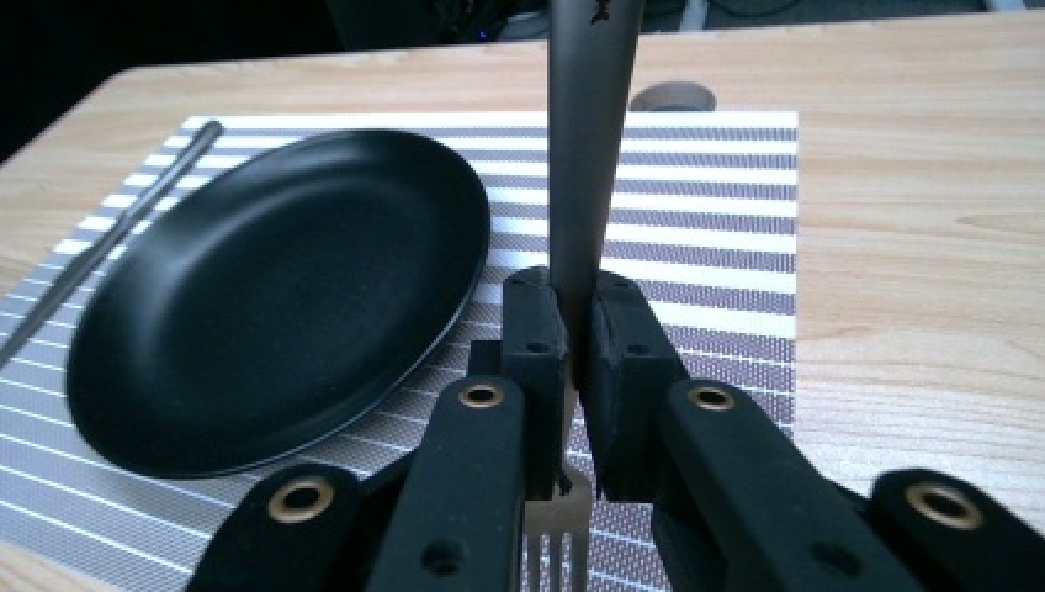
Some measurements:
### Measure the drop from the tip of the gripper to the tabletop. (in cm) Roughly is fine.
10

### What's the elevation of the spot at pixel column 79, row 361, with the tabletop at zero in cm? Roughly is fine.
3

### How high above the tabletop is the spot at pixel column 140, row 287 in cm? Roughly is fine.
2

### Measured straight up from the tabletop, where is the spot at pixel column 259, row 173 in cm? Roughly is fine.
2

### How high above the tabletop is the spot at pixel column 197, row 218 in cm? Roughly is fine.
2

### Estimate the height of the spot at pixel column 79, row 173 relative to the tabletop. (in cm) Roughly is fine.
0

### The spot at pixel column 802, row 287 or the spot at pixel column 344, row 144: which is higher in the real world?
spot at pixel column 344, row 144

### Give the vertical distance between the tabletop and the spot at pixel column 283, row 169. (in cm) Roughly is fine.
2

